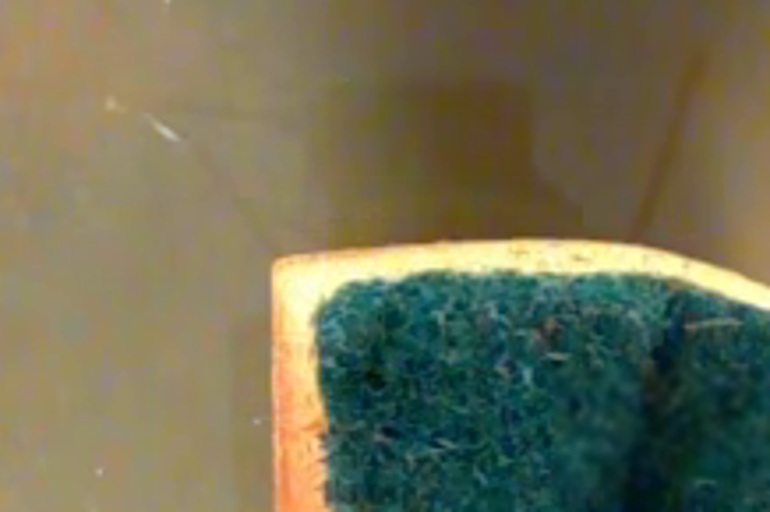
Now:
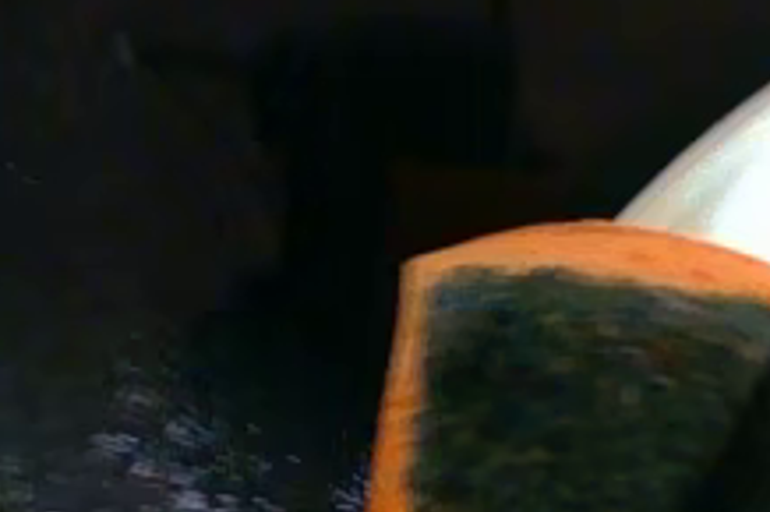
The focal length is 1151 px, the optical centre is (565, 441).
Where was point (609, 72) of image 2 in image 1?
out of view
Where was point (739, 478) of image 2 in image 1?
moved
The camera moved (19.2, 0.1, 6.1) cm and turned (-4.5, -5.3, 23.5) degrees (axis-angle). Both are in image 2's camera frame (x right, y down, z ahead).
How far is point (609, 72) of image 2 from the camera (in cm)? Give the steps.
Match in image 1: out of view, so can't triangulate
Depth by eye: about 12.7 cm
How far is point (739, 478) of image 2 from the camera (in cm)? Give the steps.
Match in image 1: it moved, so can't triangulate
Depth by eye: about 8.8 cm
